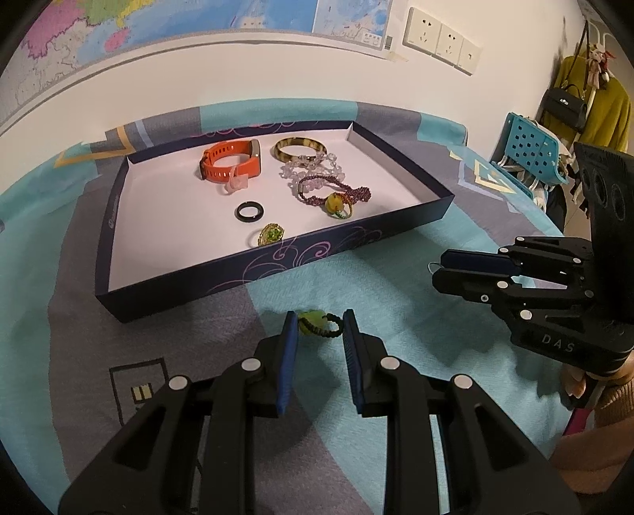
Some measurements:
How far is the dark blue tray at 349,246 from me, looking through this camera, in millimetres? 176
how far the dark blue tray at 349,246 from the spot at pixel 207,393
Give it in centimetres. 13.5
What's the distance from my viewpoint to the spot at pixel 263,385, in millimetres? 72
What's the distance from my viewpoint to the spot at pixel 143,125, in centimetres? 22.5
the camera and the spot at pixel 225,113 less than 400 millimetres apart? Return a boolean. true
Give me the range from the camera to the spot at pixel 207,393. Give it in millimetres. 67
